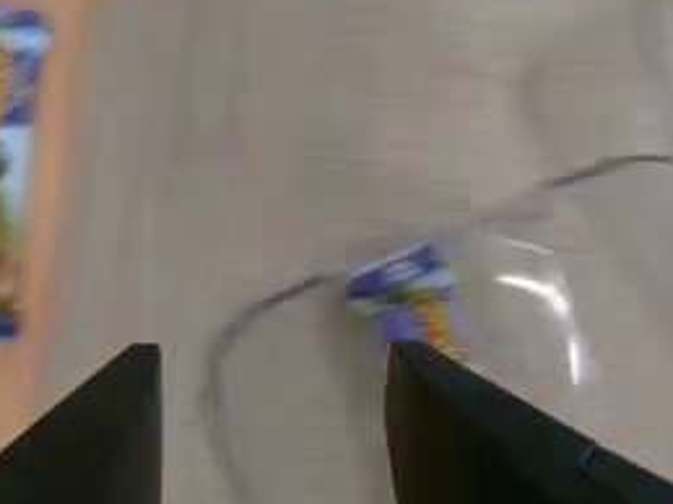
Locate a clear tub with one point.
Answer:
(570, 281)

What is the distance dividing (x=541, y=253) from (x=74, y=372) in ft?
0.651

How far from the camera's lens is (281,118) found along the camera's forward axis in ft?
1.131

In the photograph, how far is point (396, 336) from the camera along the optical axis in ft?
1.165

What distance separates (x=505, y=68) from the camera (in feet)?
1.201

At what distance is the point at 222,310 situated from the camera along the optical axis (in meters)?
0.339

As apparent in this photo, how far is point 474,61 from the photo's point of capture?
363 mm

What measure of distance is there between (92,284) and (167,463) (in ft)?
0.256

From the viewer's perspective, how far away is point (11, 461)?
70 mm

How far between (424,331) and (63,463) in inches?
11.57

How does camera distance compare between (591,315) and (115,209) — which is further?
(591,315)

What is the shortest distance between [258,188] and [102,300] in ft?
0.254

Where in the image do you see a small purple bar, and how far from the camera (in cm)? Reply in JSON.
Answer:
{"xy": [404, 292], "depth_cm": 35.6}

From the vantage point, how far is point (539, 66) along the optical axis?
0.370 metres

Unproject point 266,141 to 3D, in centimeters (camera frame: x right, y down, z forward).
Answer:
(-2.9, -4.5, 34.3)

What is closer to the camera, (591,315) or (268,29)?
(268,29)

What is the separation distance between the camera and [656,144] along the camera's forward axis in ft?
1.250

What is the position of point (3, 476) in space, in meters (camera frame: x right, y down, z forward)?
(-0.028, 0.019, 0.067)
